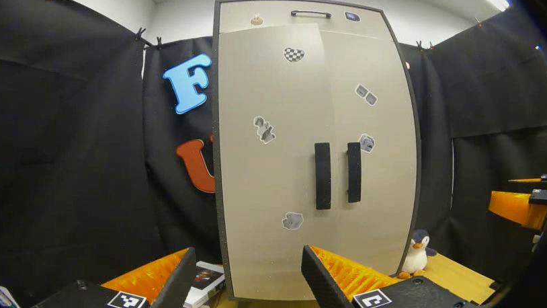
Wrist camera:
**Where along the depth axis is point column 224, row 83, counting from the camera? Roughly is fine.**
44 centimetres

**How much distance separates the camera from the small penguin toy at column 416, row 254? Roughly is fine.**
60 centimetres

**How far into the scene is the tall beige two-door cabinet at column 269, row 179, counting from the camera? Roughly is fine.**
44 centimetres

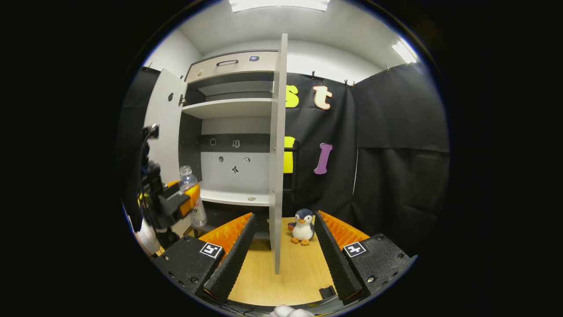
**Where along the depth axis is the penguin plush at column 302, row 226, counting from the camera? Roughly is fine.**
64 centimetres

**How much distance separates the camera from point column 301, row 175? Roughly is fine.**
113 centimetres

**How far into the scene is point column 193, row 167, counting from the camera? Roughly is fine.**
69 centimetres

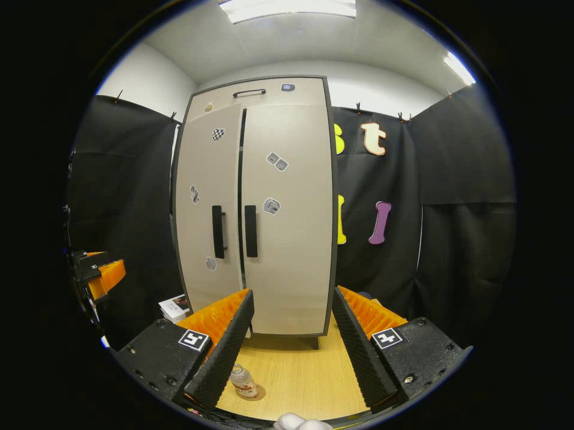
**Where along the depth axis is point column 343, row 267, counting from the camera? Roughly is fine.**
107 centimetres

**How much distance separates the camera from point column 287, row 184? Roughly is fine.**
47 centimetres

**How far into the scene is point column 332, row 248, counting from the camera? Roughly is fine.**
48 centimetres

